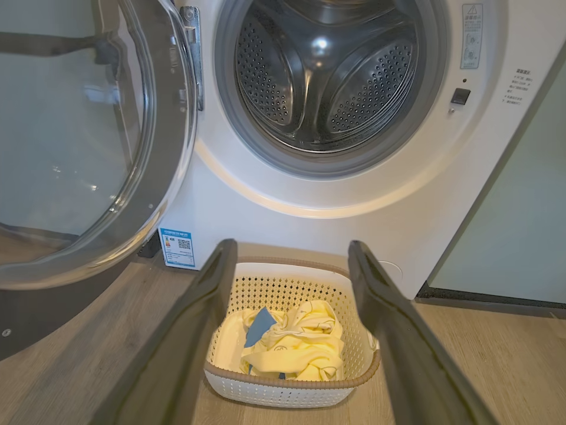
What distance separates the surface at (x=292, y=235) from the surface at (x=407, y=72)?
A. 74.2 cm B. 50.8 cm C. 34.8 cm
C.

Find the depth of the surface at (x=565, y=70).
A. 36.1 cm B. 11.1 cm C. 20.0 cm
A.

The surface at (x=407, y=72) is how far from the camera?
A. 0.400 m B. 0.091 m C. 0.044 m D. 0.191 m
A.

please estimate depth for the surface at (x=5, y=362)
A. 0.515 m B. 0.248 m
A.

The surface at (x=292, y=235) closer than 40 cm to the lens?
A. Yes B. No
B.

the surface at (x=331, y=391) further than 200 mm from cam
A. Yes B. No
A.

